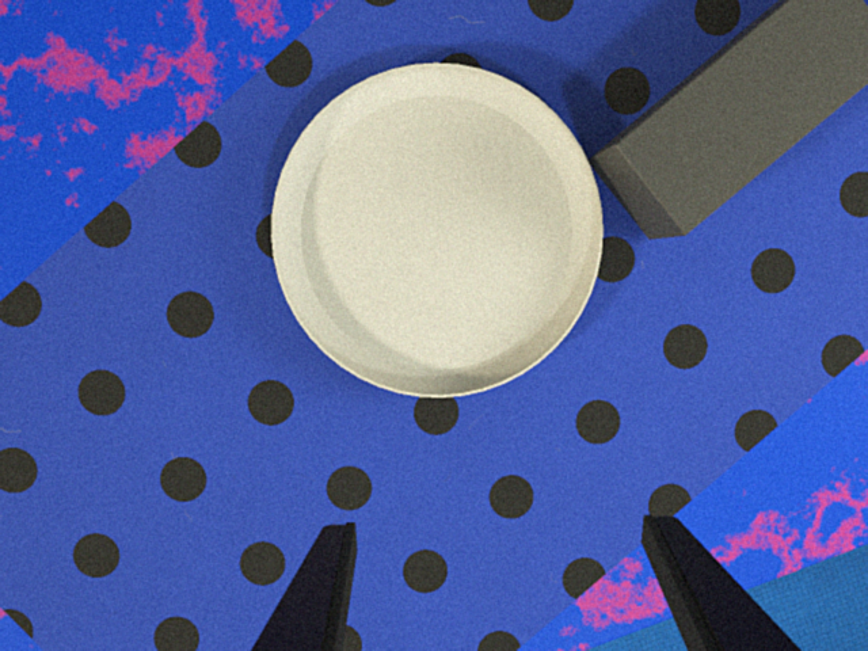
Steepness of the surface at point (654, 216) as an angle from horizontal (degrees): 90
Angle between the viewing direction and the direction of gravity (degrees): 5
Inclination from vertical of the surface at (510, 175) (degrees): 90
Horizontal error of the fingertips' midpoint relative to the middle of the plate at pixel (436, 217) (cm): 6.4
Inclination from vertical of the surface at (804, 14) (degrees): 90
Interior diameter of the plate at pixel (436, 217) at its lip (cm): 15.6
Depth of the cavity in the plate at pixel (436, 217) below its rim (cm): 1.3
